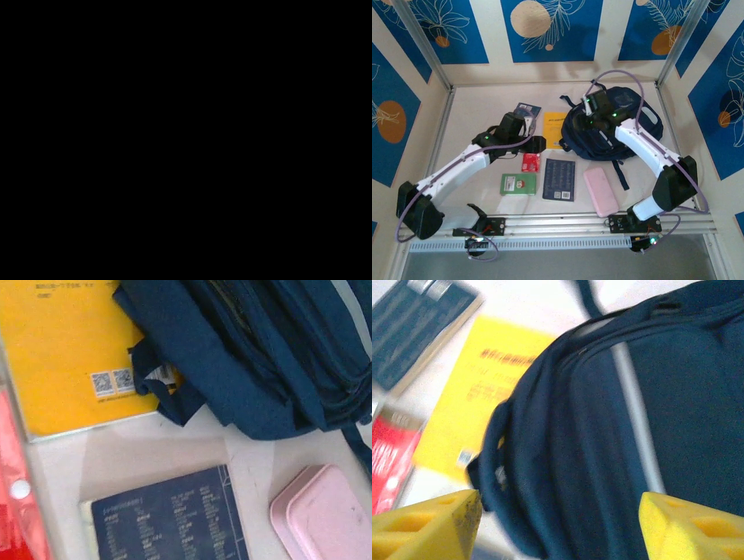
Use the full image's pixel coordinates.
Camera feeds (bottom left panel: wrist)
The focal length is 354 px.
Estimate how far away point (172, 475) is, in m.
0.293
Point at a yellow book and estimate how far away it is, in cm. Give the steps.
Position in the image: (65, 336)
Edge pixels: (2, 341), (118, 306)
Size in the image = √((118 - 2)² + (341 - 306)²) = 121 px
Real size ≈ 9.2 cm
Distance from the camera = focal length · real size / size in the image = 354 · 9.2 / 121 = 26.9 cm
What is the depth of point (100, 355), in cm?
26.3
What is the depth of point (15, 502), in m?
0.232
